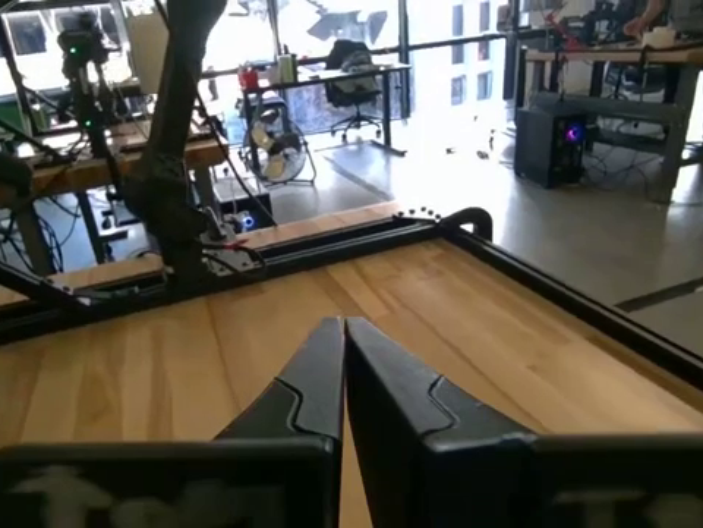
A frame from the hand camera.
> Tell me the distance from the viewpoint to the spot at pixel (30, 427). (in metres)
About 0.402 m from the camera.
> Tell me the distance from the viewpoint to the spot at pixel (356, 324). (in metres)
About 0.102 m from the camera.
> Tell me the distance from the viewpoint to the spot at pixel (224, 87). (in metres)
About 4.163 m from the camera.
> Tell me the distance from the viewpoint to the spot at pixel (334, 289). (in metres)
About 0.601 m from the camera.
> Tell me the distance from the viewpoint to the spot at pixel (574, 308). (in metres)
About 0.516 m from the camera.
